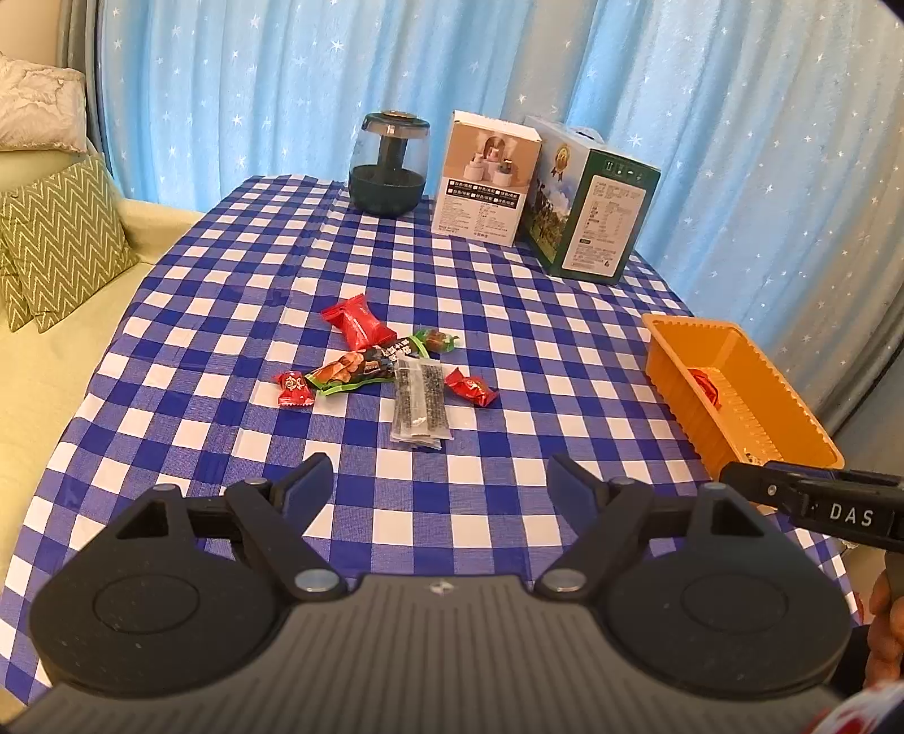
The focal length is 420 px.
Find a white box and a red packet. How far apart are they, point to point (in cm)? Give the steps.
White box: pixel (486, 178), depth ≈ 58.7 cm
Red packet: pixel (355, 323), depth ≈ 39.7 cm
Gap across the image ≈ 27.7 cm
Depth gap = 58.7 - 39.7 = 19.0 cm
Straight-line distance = sqrt(gap across the image^2 + depth gap^2) = sqrt(27.7^2 + 19.0^2) = 33.6 cm
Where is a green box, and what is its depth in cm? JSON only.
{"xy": [588, 204], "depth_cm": 53.3}
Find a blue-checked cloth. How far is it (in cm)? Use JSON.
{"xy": [226, 317], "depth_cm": 39.9}
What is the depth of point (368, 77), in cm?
75.3
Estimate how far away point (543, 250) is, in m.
0.62
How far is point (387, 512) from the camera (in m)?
0.28
